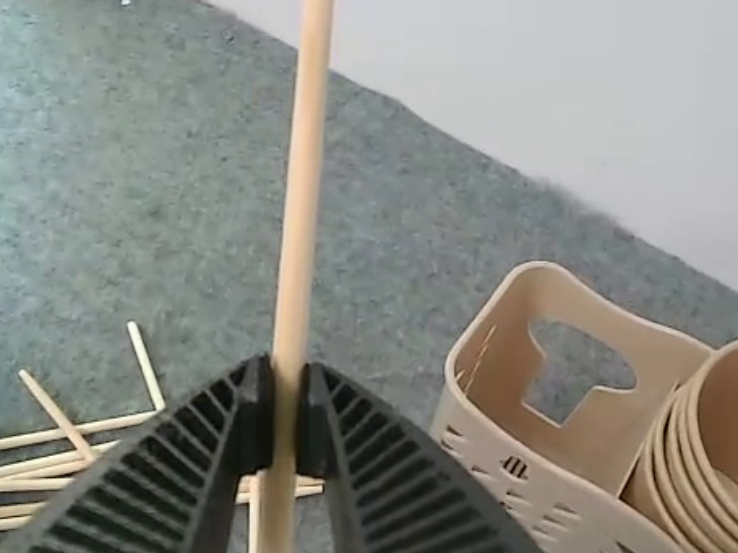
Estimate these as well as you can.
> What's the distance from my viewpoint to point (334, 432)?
11.3cm
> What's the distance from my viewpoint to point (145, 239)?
49.6cm
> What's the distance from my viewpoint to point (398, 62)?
56.0cm
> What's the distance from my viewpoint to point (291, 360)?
13.5cm
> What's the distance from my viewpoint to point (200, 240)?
49.8cm
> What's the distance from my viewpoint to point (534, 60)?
48.9cm
